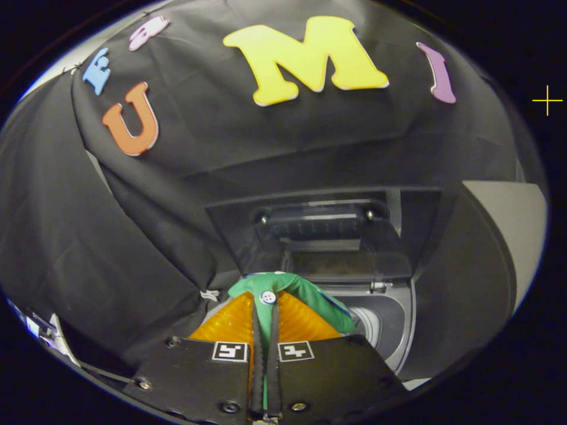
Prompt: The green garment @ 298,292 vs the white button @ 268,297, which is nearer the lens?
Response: the white button

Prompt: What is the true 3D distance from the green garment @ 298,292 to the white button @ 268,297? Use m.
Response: 0.032 metres

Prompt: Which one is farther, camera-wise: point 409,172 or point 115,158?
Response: point 115,158

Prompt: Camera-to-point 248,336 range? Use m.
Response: 0.079 metres

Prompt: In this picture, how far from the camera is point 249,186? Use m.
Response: 0.581 metres

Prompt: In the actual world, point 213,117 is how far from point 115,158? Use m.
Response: 0.540 metres

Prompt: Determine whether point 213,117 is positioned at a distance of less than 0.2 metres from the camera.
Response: no

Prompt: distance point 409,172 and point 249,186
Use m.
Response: 0.506 metres

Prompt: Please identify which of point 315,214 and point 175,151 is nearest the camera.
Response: point 315,214

